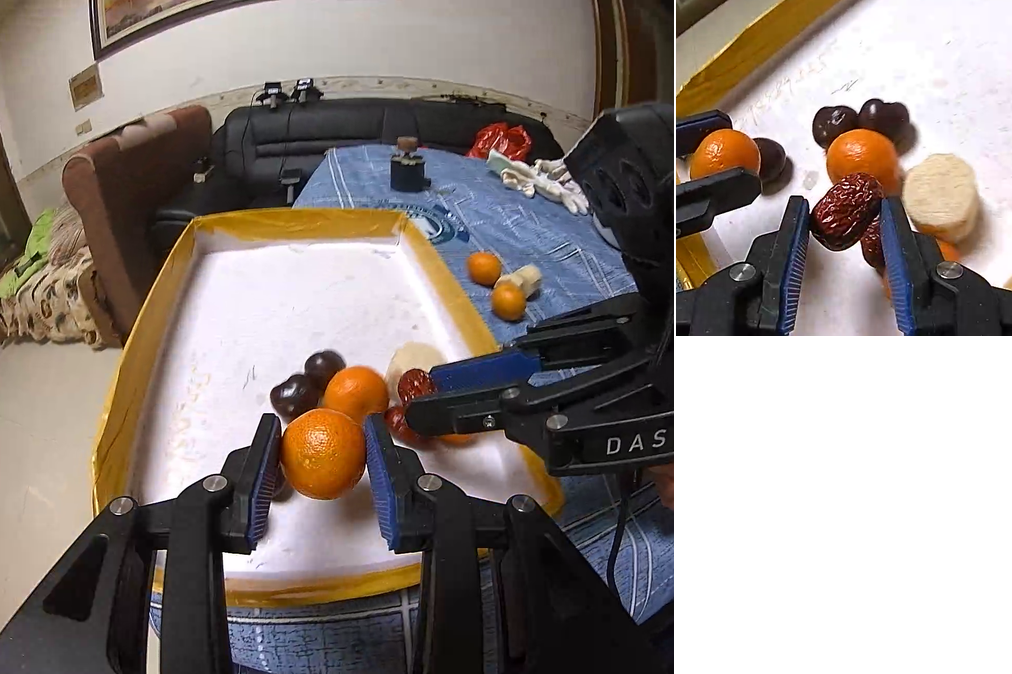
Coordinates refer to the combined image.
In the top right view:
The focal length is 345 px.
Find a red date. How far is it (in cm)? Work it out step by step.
Position in the image: (844, 209)
Endpoints: (818, 242), (876, 180)
Size in the image = √((876 − 818)² + (242 − 180)²) = 85 px
Physical size ≈ 3.0 cm
Depth = focal length × physical size / size in the image = 345 × 3.0 / 85 = 12.2 cm
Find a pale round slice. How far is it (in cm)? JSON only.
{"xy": [941, 198], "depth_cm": 13.0}
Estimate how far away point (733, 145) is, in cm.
13.9
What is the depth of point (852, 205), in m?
0.12
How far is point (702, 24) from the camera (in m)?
2.53
